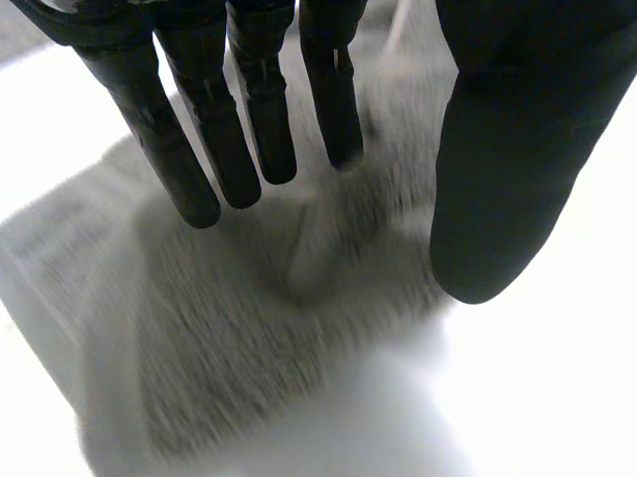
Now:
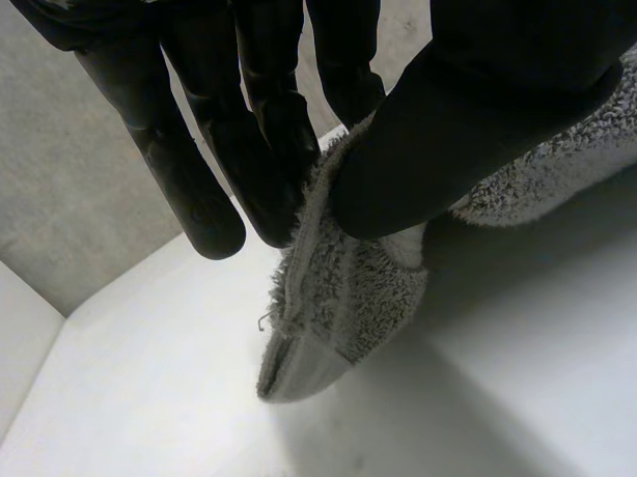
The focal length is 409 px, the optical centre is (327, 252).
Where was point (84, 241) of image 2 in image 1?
out of view
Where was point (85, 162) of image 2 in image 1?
out of view
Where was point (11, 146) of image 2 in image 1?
out of view
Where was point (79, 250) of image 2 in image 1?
out of view
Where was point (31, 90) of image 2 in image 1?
out of view
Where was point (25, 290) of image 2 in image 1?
out of view
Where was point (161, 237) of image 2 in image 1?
out of view
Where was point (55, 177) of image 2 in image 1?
out of view
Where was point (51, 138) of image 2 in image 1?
out of view
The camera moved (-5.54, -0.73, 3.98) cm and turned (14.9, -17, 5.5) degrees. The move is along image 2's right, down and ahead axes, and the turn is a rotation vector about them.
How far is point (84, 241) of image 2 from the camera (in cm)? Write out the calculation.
In image 1: out of view, so can't triangulate
Depth: about 64.9 cm
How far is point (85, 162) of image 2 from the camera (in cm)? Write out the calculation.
In image 1: out of view, so can't triangulate
Depth: about 61.5 cm
